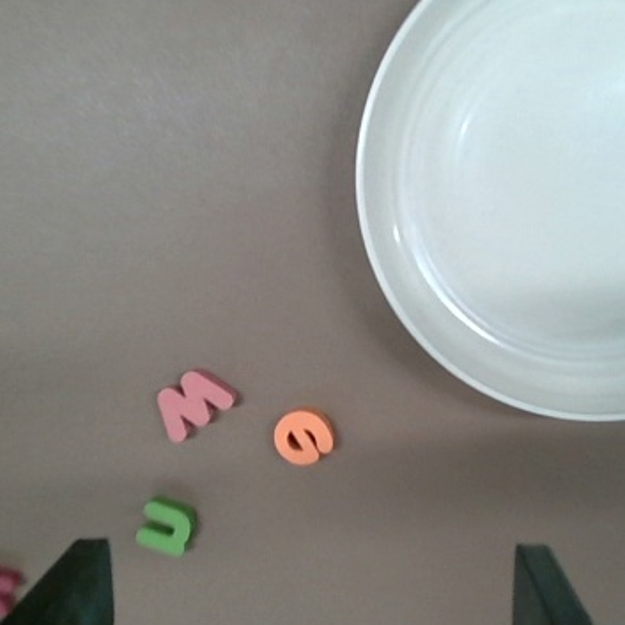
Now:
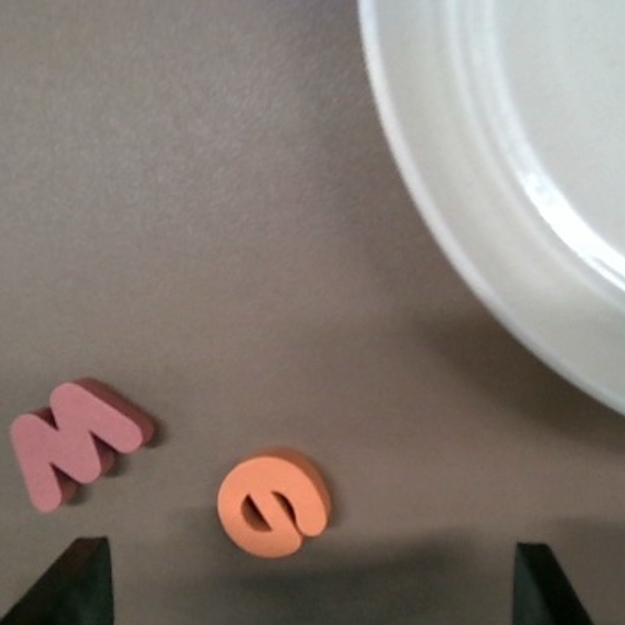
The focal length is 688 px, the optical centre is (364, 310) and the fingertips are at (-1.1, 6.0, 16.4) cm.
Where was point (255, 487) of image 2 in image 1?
[294, 427]
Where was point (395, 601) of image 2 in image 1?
[369, 486]
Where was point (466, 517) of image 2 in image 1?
[405, 442]
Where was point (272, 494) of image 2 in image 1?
[304, 431]
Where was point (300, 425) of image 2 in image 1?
[317, 393]
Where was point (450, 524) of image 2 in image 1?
[396, 446]
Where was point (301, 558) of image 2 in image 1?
[319, 465]
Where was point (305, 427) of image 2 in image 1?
[319, 394]
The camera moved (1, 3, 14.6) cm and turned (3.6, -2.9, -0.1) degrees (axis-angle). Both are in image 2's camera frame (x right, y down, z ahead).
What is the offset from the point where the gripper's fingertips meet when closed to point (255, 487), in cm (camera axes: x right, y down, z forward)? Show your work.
Same point in image 1: (294, 427)
Lens distortion: small
With the camera's turn undone = (294, 427) rotated by (-3.6, 2.9, 0.1) degrees = (328, 471)
Parallax in x = 328 - 255 = 73 px
Pixels from centre = 328 - 364 = -36 px
Depth = (focal length * move right - pixels from centre * move ahead) / parallax = (688 * 1 - (-36) * 14.6) / 73 = (688 - (-525.6)) / 73 = 1213.6 / 73 = 16.6 cm
Right of the camera = (x - centre x) * depth / focal length = (255 - 364) * 16.6 / 688 = -2.6 cm
Down from the camera = (y - centre y) * depth / focal length = (487 - 310) * 16.6 / 688 = 4.3 cm
From the fingertips = (right, down, depth) - fingertips = (-2.6, 4.3, 16.6) - (-1.1, 6.0, 16.4) = (-1.5, -1.7, 0.2) cm
Between the fingers? maybe
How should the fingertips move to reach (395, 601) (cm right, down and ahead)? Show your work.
Same point in image 1: (369, 486)
Lens distortion: small
With the camera's turn undone = (369, 486) rotated by (-3.6, 2.9, 0.1) degrees = (404, 533)
Parallax in y = 533 - 601 = -68 px
Pixels from centre = 533 - 310 = 223 px
Depth = (focal length * move down - pixels from centre * move ahead) / parallax = (688 * 3 - 223 * 14.6) / (-68) = (2064 - 3255.8) / (-68) = -1191.8 / (-68) = 17.5 cm
Right of the camera = (x - centre x) * depth / focal length = (395 - 364) * 17.5 / 688 = 0.8 cm
Down from the camera = (y - centre y) * depth / focal length = (601 - 310) * 17.5 / 688 = 7.4 cm
From the fingertips = (right, down, depth) - fingertips = (0.8, 7.4, 17.5) - (-1.1, 6.0, 16.4) = (1.9, 1.4, 1.1) cm
Between the fingers? maybe
